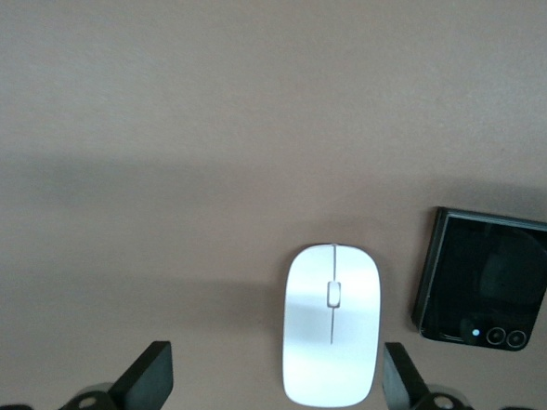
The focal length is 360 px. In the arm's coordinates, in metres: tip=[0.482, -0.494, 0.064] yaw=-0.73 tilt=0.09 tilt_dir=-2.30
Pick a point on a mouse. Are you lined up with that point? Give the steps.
Mouse: pixel (331, 324)
Where the gripper would land: (282, 318)
Offset right in the picture ≈ 0.028 m
Offset up in the picture ≈ -0.003 m
Picture right, in the arm's axes = (cos(yaw), sin(yaw)) = (cos(-0.73), sin(-0.73)) = (0.745, -0.667)
Picture up, in the arm's axes = (-sin(yaw), cos(yaw)) = (0.667, 0.745)
Move = offset right · picture right + offset up · picture up = 0.028 · (0.745, -0.667) + (-0.003) · (0.667, 0.745) = (0.019, -0.021) m
Target = tip + move = (0.482, -0.494) + (0.019, -0.021) = (0.501, -0.515) m
Length of the move = √(0.019² + (-0.021)²) = 0.028 m
Lined up (within 0.02 m)? 0.028 ≥ 0.02, so no
